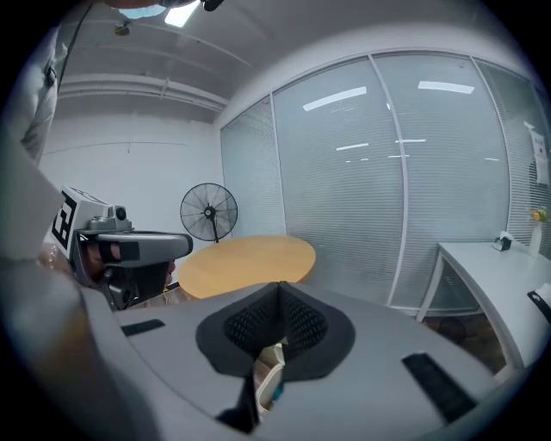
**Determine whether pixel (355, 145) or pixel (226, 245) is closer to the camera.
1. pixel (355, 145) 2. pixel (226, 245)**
1

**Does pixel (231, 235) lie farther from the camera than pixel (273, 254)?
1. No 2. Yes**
2

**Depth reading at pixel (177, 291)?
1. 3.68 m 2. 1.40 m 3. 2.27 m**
2

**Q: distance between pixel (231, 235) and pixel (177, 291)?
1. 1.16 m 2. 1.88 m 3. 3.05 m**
1

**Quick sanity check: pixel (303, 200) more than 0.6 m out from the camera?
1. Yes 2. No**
1

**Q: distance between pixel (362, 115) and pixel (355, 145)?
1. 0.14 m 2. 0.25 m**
2

